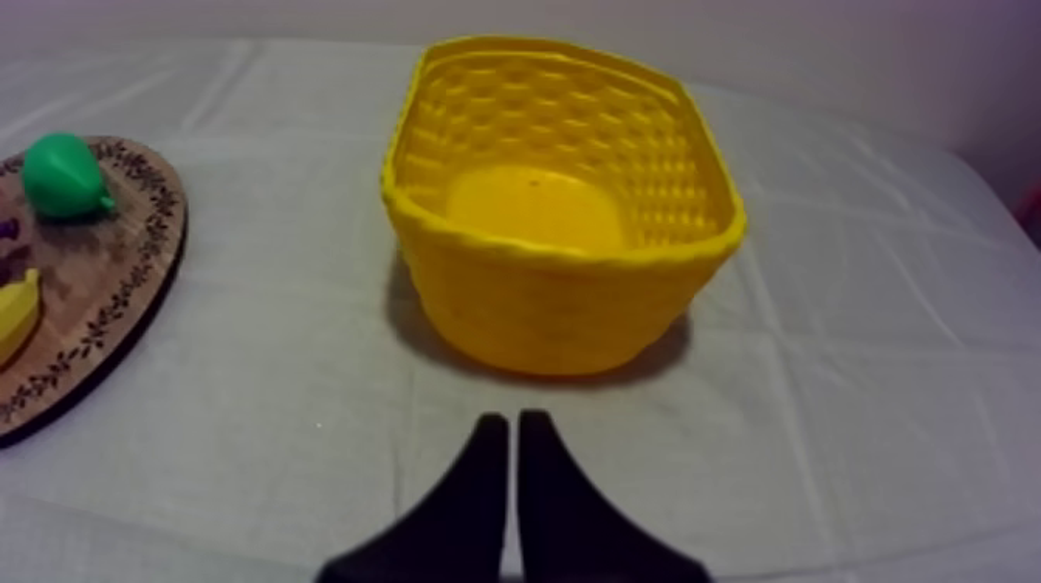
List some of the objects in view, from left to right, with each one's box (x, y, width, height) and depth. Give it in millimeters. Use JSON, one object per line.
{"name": "round wooden board", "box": [0, 136, 186, 311], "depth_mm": 304}
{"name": "green toy fruit", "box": [22, 133, 93, 86], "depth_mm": 310}
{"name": "yellow plastic basket", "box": [383, 37, 364, 338], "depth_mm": 420}

